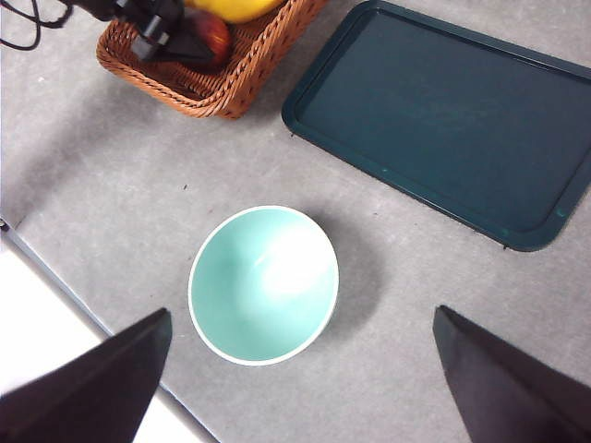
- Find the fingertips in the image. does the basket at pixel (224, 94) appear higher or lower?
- Higher.
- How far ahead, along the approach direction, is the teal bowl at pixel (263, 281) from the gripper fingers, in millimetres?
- 223 millimetres.
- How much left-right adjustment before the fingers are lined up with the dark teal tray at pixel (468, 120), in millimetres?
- Right 143 millimetres.
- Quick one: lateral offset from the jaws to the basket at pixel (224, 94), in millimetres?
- Left 69 millimetres.
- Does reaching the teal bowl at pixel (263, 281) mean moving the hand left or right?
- Left.
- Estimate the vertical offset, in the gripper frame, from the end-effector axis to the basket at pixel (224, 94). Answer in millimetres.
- Up 42 millimetres.
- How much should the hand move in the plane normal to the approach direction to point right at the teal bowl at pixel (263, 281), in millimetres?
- Left 35 millimetres, down 113 millimetres.
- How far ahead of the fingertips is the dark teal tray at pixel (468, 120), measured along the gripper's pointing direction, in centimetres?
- 26.4 centimetres.
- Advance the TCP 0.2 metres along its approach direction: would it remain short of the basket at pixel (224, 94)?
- Yes.
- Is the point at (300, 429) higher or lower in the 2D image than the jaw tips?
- Lower.
